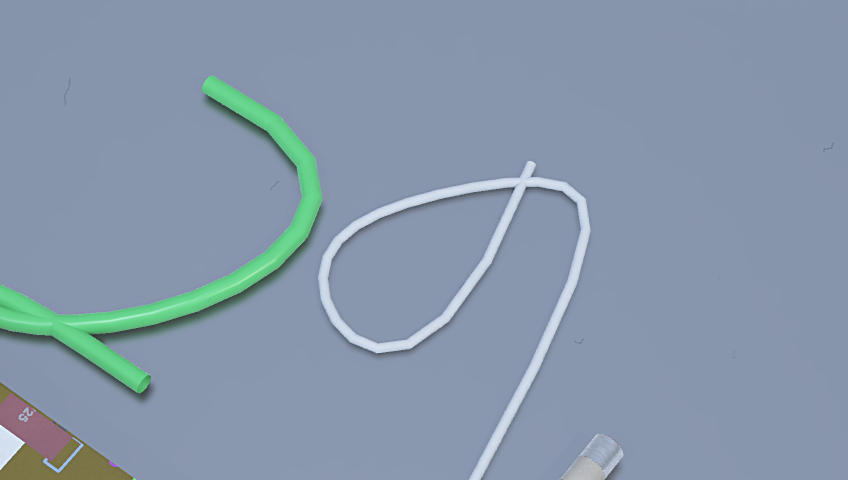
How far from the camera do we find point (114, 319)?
0.700 meters

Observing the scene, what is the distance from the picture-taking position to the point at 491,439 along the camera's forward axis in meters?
0.682

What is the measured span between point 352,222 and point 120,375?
0.091 meters

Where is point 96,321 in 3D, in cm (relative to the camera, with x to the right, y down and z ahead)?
(-10.4, 2.6, 70.0)

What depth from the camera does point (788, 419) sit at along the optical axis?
0.686 meters

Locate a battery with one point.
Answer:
[595,460]

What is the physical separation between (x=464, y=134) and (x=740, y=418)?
13.5 cm

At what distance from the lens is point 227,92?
74.2cm

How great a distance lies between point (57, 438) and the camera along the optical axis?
65.9 cm

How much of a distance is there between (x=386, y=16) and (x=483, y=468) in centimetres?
17.4

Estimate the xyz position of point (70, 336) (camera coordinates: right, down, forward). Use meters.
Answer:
(-0.112, 0.031, 0.698)

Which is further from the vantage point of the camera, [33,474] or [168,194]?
[168,194]

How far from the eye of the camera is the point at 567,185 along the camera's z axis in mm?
726

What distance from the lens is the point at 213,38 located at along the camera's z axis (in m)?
0.761

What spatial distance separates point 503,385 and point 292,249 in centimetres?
8.2

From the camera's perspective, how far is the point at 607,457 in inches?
26.40

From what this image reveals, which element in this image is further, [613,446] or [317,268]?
[317,268]

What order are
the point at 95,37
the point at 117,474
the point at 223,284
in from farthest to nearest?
the point at 95,37, the point at 223,284, the point at 117,474
